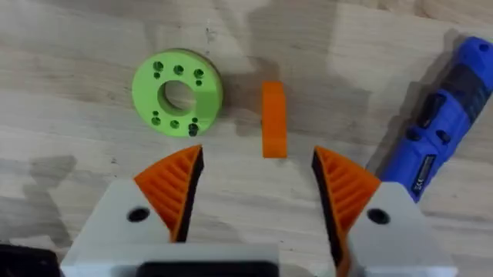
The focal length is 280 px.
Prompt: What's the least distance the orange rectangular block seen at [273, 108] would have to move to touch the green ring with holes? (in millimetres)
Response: 39

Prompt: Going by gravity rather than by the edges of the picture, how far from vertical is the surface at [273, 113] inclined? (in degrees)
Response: 33

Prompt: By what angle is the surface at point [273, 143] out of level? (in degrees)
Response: 32

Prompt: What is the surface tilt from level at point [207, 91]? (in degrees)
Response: 2

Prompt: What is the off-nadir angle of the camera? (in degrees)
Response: 27

